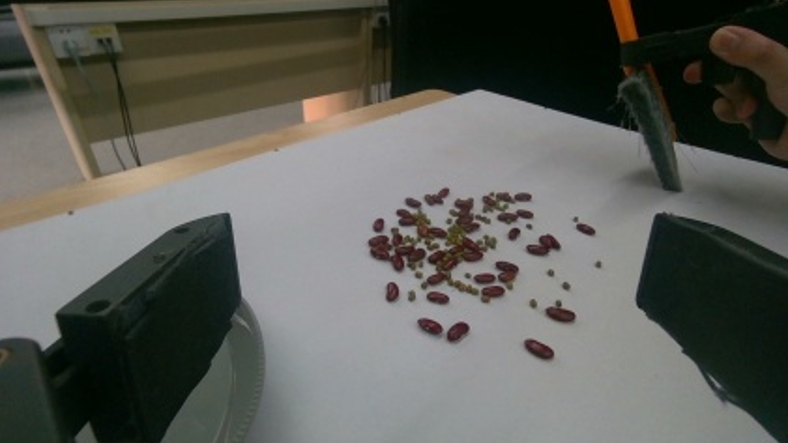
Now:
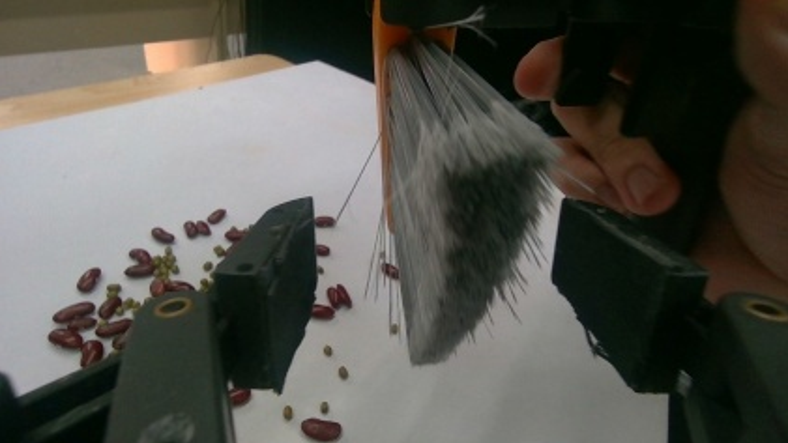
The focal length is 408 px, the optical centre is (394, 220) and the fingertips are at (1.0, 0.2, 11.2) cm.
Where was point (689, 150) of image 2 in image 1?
out of view
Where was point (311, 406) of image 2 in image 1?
[548, 302]
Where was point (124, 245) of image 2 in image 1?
[390, 208]
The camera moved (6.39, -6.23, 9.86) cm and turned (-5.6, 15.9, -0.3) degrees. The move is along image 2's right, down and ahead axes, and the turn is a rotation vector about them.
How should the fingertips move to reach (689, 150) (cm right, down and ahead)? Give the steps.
In image 1: out of view, so can't triangulate
Depth by eye ≈ 12.6 cm
Right of the camera = (x − centre x) × depth / focal length = (689 − 394) × 12.6 / 408 = 9.1 cm
Down from the camera = (y − centre y) × depth / focal length = (150 − 220) × 12.6 / 408 = -2.2 cm
From the fingertips = (right, down, depth) − fingertips = (9.1, -2.2, 12.6) − (1.0, 0.2, 11.2) = (8.1, -2.4, 1.4) cm
Would closing now pinch that exact spot? no
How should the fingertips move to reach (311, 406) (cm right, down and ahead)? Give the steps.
In image 1: (548, 302)
Lens distortion: small
Corrected for the turn = (548, 302) rotated by (5.6, -15.9, 0.3) degrees = (427, 258)
Shift in y = 258 − 406 = -148 px
Pixels from centre = 258 − 220 = 38 px
Depth = (focal length × move down − pixels from centre × move ahead) / shift = (408 × (-6.23) − 38 × 9.86) / (-148) = (-2541.84 − 374.68) / (-148) = -2916.52 / (-148) = 19.7 cm
Right of the camera ≈ -4.1 cm
Down from the camera ≈ 9.1 cm
From the fingertips = (right, down, depth) − fingertips = (-4.1, 9.1, 19.7) − (1.0, 0.2, 11.2) = (-5.1, 8.9, 8.5) cm
Would closing now pinch that exact spot? no
